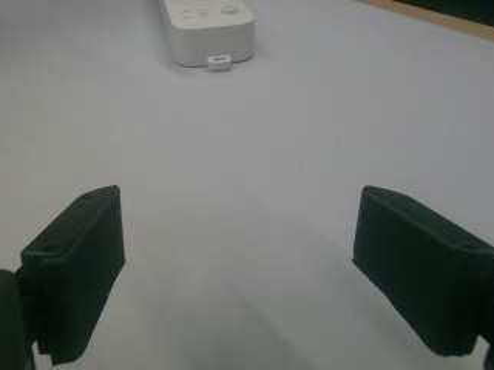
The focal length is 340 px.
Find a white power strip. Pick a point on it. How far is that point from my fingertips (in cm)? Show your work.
Where the fingertips would meet: pixel (228, 204), depth: about 11.2 cm
White power strip: pixel (210, 25), depth: about 25.6 cm
Forward = object depth - fingertip depth = 25.6 - 11.2 = 14.4 cm
Right of the fingertips: about -0.2 cm
Down from the fingertips: about -12.8 cm
Straight-line distance = sqrt(forward^2 + right^2 + down^2) = sqrt(14.4^2 + (-0.2)^2 + (-12.8)^2) = 19.3 cm
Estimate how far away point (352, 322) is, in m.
0.13
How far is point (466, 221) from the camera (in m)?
0.16
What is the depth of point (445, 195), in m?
0.18
